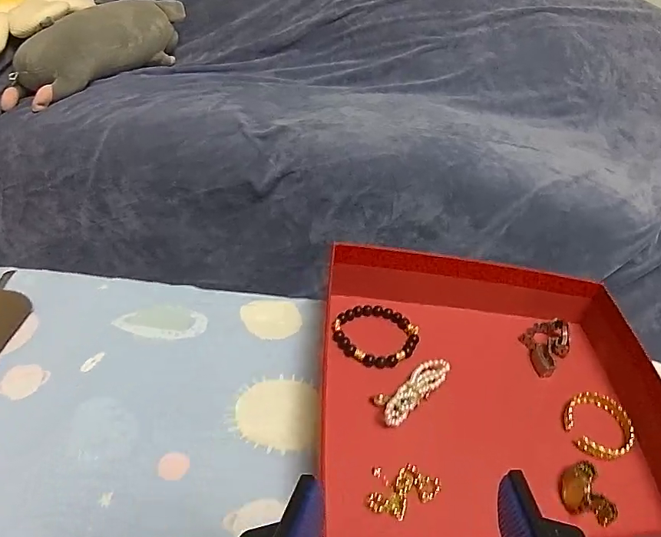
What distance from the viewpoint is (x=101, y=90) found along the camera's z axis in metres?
0.863

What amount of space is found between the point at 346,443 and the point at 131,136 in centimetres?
70.7

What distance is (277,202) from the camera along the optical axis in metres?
0.782

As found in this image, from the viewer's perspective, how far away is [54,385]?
28.4 centimetres

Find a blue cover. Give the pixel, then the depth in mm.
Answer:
[373,123], 806 mm

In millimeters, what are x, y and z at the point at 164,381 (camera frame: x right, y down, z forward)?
(-112, 70, 297)

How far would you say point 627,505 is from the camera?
9.35 inches

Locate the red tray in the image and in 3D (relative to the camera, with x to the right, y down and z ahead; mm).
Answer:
(659, 396), at (232, 83, 270)

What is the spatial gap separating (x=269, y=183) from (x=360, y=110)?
23.6 centimetres

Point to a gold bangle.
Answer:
(599, 426)

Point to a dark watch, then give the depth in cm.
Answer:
(546,346), 36.2 cm

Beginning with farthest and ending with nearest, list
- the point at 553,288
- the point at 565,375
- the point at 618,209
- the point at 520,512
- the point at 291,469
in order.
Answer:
1. the point at 618,209
2. the point at 553,288
3. the point at 565,375
4. the point at 291,469
5. the point at 520,512

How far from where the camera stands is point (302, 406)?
0.293 m

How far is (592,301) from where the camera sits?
381 mm

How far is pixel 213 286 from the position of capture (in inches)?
33.47

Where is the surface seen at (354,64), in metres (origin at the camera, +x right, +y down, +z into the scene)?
(0.037, -0.473, 1.031)

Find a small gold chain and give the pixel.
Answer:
(404,492)

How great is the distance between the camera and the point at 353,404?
29.7 cm

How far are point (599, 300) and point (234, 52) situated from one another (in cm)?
102.9

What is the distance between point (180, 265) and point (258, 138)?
261 millimetres

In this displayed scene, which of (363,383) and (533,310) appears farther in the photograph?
(533,310)

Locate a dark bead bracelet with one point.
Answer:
(375, 336)
